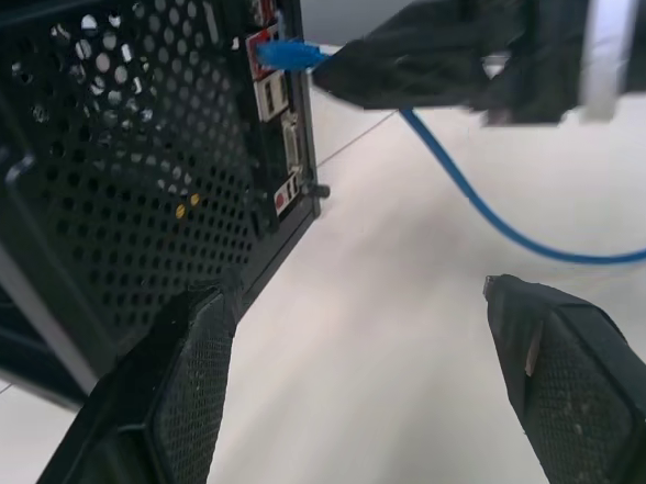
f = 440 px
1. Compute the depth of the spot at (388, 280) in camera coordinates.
267 mm
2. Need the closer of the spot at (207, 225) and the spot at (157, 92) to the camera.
the spot at (157, 92)
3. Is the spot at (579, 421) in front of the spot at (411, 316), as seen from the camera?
yes
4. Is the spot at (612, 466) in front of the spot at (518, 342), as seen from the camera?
yes
